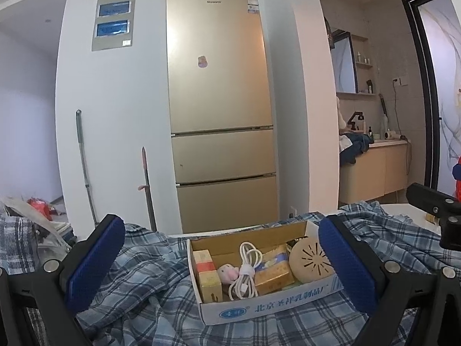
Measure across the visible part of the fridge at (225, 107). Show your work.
Physical size ≈ 50.5 cm
Opposite edges: (170, 112), (270, 104)
Apparent size = sqrt((270 - 170)^2 + (112 - 104)^2) = 100 px
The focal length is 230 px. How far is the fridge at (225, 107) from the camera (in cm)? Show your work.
Distance = focal length * physical size / apparent size = 230 * 50.5 / 100 = 116.2 cm
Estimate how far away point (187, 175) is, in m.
1.12
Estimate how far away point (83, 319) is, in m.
0.18
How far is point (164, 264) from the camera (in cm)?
35.4
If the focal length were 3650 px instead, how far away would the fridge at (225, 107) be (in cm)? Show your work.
Distance = focal length * physical size / apparent size = 3650 * 50.5 / 100 = 1843.2 cm
